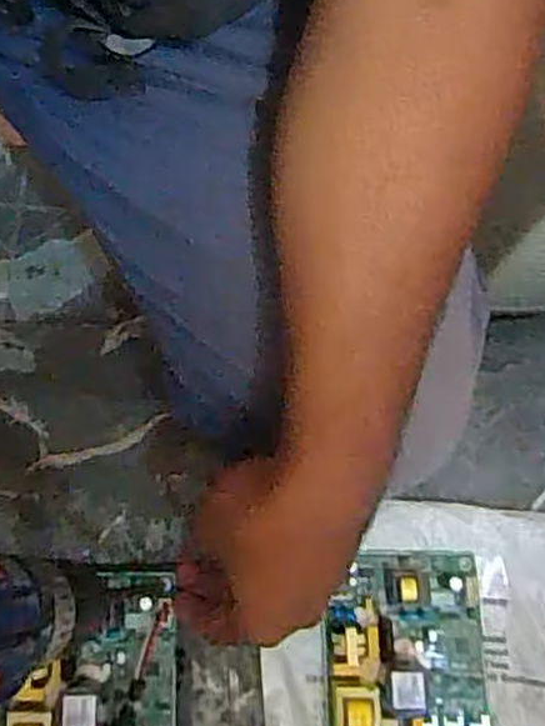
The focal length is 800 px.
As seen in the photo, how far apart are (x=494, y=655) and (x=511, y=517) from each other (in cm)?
8.3

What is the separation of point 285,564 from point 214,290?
13.7 centimetres

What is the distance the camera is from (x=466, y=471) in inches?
22.22

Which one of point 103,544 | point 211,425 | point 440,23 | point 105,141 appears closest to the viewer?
point 440,23

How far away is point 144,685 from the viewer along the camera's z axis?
510 millimetres

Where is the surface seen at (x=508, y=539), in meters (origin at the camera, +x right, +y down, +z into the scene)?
(0.149, 0.109, 0.554)

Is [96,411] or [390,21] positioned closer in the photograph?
[390,21]

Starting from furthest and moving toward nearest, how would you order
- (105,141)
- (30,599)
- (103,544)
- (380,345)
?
(103,544) → (105,141) → (380,345) → (30,599)

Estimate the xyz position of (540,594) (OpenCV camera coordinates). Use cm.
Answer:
(16.7, 14.2, 55.5)

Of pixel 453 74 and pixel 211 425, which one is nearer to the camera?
pixel 453 74

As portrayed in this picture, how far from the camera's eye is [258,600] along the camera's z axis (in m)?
0.419

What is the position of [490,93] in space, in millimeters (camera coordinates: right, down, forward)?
(81, -100, 291)

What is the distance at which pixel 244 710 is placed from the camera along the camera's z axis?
53.3 centimetres

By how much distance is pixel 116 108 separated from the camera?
0.370 meters

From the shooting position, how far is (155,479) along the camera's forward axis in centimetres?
55.6

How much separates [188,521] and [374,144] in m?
0.326

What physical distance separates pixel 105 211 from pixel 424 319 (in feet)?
0.578

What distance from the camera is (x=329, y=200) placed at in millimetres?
324

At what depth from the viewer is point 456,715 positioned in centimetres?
53.6

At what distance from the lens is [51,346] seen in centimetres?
59.1

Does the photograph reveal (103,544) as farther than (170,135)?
Yes

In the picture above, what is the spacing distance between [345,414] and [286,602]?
0.369ft

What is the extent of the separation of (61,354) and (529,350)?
1.107ft
